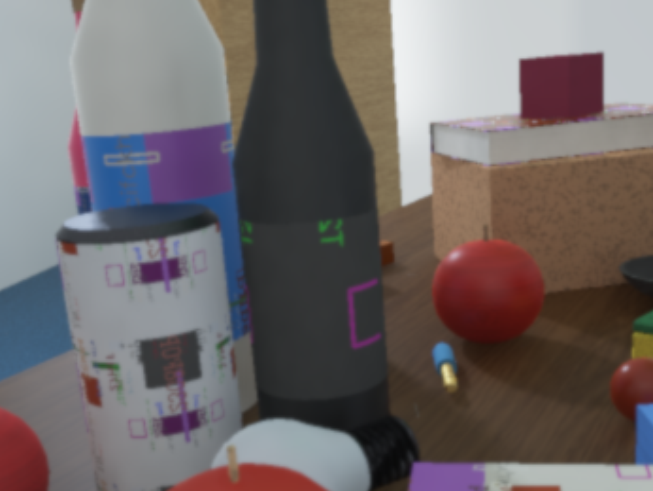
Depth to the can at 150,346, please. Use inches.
Somewhere near 13.3 in.
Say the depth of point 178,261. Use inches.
It's 13.3 in away.
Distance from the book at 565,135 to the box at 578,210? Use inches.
It comes to 2.2 in.
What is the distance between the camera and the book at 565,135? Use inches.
It's roughly 25.1 in from the lens.
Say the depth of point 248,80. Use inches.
Roughly 73.9 in from the viewpoint.
